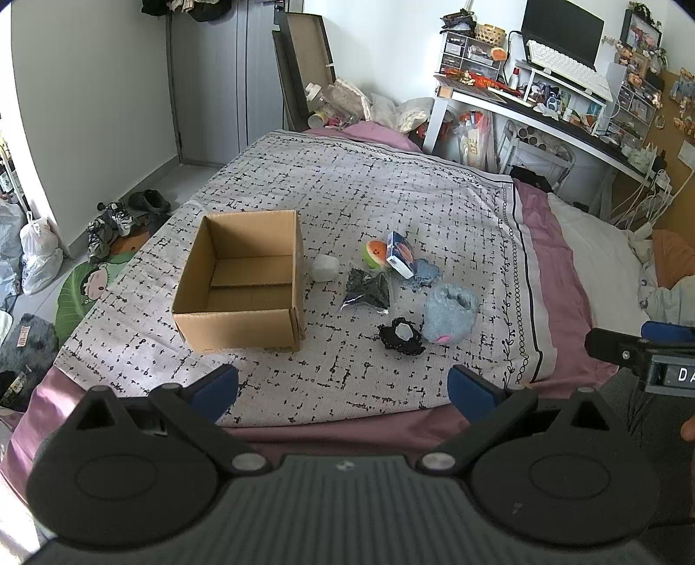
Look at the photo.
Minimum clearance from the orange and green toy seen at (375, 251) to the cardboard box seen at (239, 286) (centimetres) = 10
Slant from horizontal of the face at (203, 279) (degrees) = 84
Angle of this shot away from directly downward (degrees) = 43
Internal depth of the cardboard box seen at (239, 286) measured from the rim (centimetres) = 9
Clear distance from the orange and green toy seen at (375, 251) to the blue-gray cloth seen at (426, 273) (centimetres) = 4
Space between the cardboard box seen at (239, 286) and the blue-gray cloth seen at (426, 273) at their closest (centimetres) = 17
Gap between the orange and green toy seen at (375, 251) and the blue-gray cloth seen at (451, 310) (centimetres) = 10
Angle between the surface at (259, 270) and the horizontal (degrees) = 3
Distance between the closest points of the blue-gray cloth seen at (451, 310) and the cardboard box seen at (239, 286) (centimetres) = 16
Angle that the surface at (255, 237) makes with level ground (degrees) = 86
